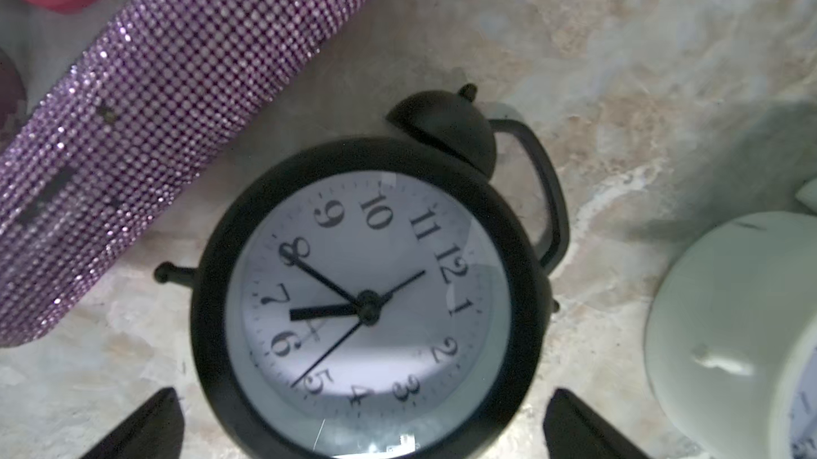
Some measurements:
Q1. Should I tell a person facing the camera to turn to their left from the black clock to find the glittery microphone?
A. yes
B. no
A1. B. no

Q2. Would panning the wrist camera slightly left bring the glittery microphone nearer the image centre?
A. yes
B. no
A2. A. yes

